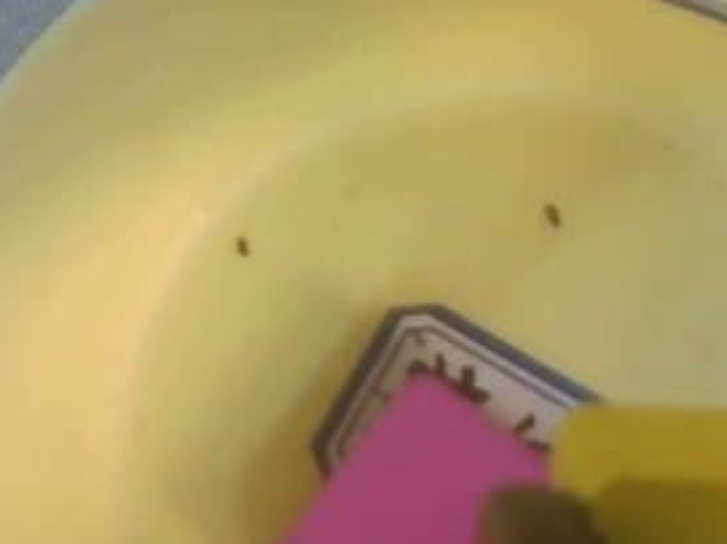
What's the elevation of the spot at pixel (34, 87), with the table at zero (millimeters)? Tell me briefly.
Its height is 44 millimetres.
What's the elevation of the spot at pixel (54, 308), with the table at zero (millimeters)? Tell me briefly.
It's 19 millimetres up.
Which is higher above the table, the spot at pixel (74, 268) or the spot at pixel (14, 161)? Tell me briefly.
The spot at pixel (14, 161) is higher.
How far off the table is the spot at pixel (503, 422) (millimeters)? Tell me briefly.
It's 0 millimetres up.
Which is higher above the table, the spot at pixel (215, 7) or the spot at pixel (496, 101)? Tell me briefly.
The spot at pixel (215, 7) is higher.
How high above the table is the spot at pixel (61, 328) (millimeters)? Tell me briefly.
It's 17 millimetres up.
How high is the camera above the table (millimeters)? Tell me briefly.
The camera is at 191 millimetres.
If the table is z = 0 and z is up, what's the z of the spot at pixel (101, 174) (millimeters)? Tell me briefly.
Its height is 24 millimetres.
